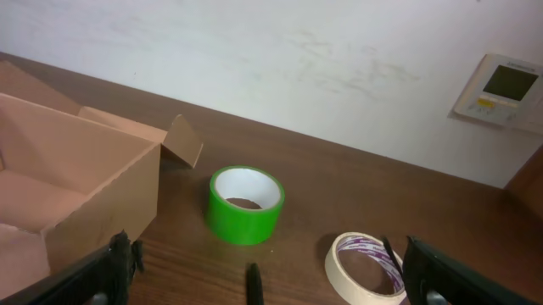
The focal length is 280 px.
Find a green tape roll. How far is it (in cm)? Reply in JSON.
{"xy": [242, 224], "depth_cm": 29.5}
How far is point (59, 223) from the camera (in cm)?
16.4
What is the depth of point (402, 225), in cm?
41.9
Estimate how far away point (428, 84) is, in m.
0.553
